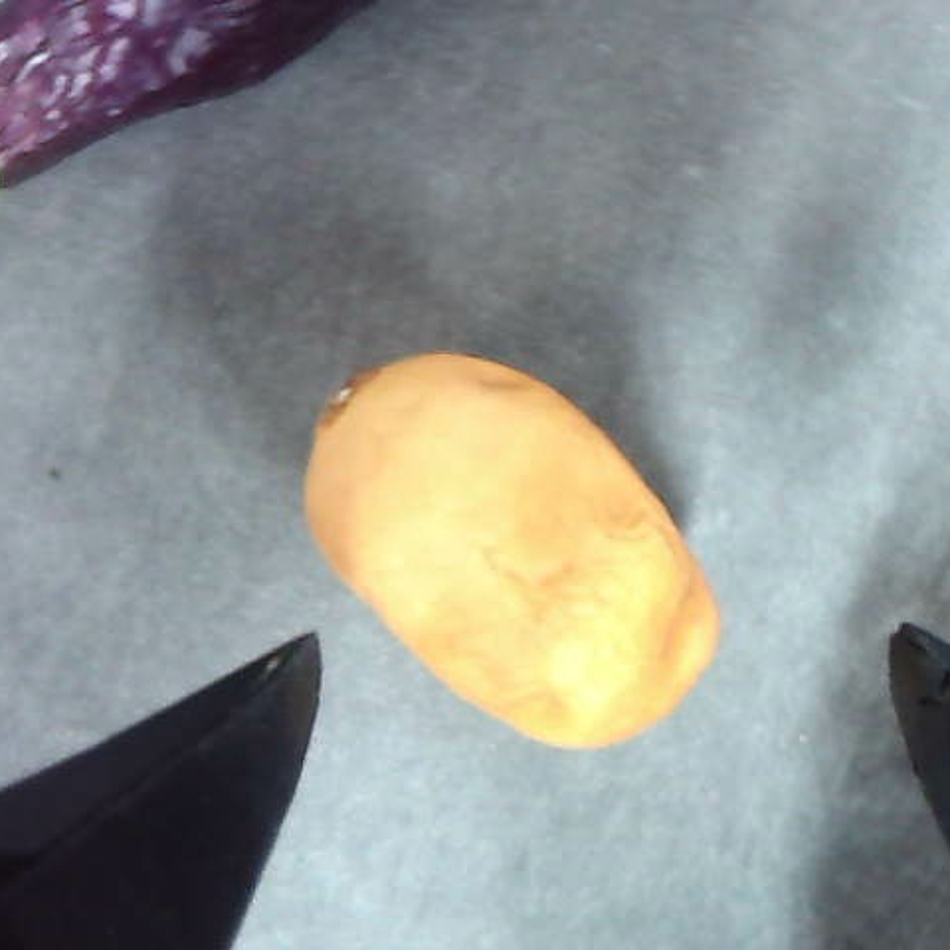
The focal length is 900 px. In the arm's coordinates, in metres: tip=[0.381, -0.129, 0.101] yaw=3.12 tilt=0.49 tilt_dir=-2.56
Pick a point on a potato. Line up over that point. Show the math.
Potato: at (507, 549)
Spot straight below the gripper: (539, 612)
Gap right in the image ~ -0.005 m
Gap up in the image ~ 0.012 m
Image right, in the arm's axes = (cos(yaw), sin(yaw)) = (cos(3.12), sin(3.12)) = (-1.000, 0.022)
Image up, in the arm's axes = (-sin(yaw), cos(yaw)) = (-0.022, -1.000)
Move = gap right * image right + gap up * image up = -0.005 * (-1.000, 0.022) + 0.012 * (-0.022, -1.000) = (0.005, -0.012) m
Target = tip + move = (0.381, -0.129) + (0.005, -0.012) = (0.386, -0.141) m
Length of the move = sqrt(0.005**2 + (-0.012)**2) = 0.013 m
Lined up before the move (within 0.02 m)? 0.013 < 0.02, so yes
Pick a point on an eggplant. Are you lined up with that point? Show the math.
Eggplant: at (117, 70)
Spot straight below the gripper: (539, 612)
Gap right in the image ~ -0.064 m
Gap up in the image ~ 0.094 m
Image right, in the arm's axes = (cos(yaw), sin(yaw)) = (cos(3.12), sin(3.12)) = (-1.000, 0.022)
Image up, in the arm's axes = (-sin(yaw), cos(yaw)) = (-0.022, -1.000)
Move = gap right * image right + gap up * image up = -0.064 * (-1.000, 0.022) + 0.094 * (-0.022, -1.000) = (0.062, -0.095) m
Target = tip + move = (0.381, -0.129) + (0.062, -0.095) = (0.443, -0.224) m
Length of the move = sqrt(0.062**2 + (-0.095)**2) = 0.113 m
Lined up (within 0.02 m)? 0.113 >= 0.02, so no
